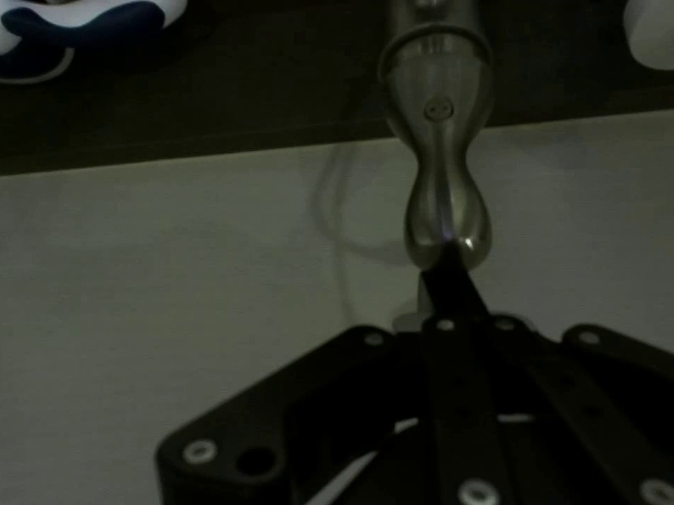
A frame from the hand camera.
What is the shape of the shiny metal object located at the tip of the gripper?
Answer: Curved, with a narrow waist and a rounded, bulbous end
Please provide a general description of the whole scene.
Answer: The dimly lit scene shows a dark gripper reaching up from the bottom towards a shiny metal object with a rounded end. A broad, pale surface fills most of the view, with a dark strip across the top. A blue and white object is partly visible in the upper left corner, and a pale object is partly visible in the upper right.
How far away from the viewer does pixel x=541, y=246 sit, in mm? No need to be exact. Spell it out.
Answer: Three hundred two millimetres.
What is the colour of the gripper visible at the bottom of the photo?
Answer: Black
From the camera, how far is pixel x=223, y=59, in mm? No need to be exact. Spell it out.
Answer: Three hundred sixty-six millimetres.
